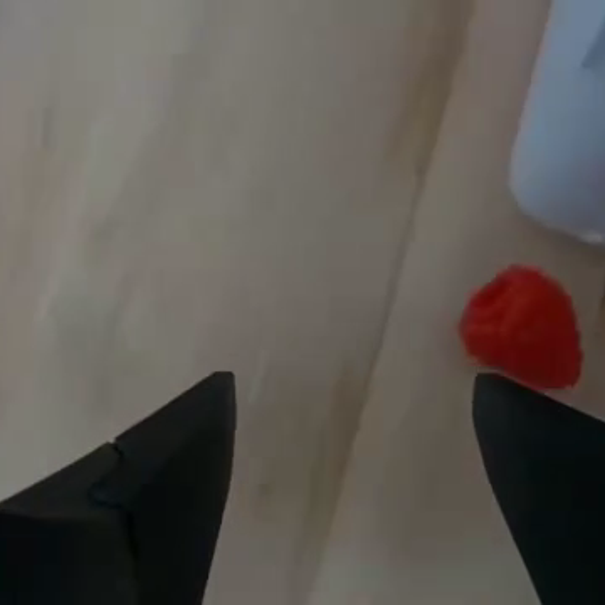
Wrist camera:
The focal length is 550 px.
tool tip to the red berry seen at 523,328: 1.6 inches
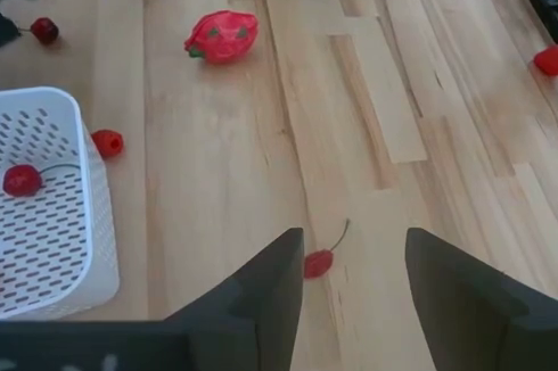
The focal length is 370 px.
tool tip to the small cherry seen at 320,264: 8.3 inches
